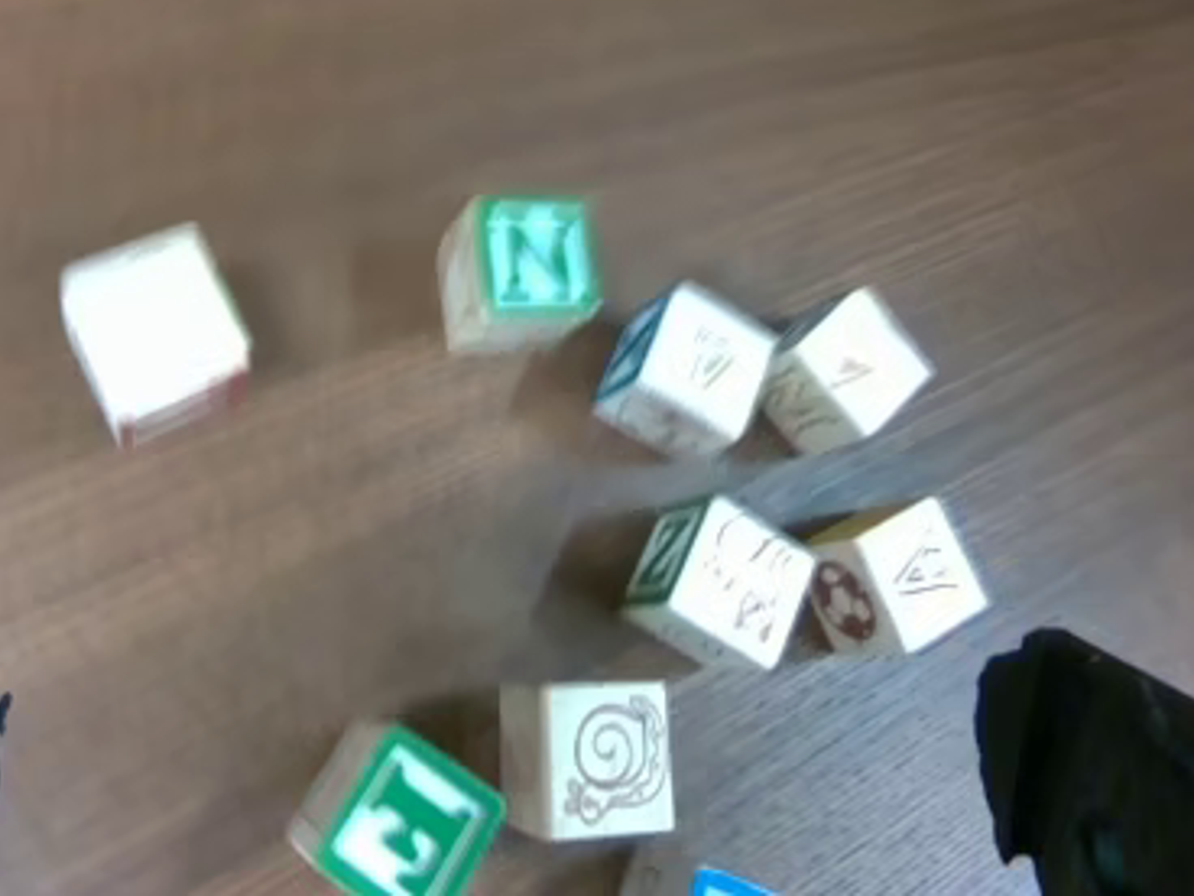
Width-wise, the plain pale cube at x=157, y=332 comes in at 3.2 cm.
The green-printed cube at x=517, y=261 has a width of 3.9 cm.
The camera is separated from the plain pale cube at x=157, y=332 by 22.2 cm.
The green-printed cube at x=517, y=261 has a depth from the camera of 25.3 cm.
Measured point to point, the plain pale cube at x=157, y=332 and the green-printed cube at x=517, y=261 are 8.4 cm apart.
